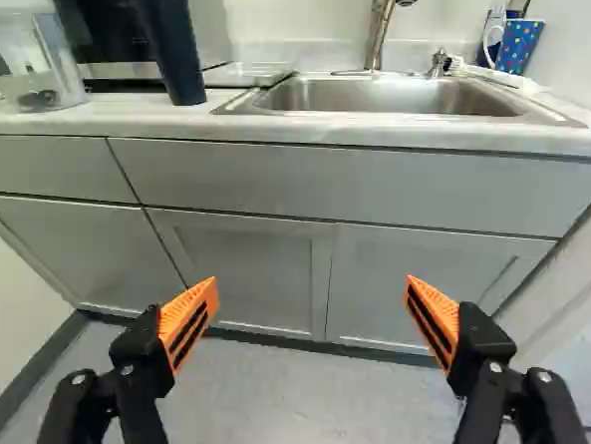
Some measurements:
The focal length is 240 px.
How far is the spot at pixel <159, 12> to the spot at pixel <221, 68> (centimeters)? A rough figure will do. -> 36 centimeters
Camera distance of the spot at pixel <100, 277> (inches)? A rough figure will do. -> 29 inches
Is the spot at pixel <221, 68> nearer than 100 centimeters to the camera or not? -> yes
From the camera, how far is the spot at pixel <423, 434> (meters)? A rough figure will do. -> 0.61 meters
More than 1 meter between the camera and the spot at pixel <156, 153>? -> no
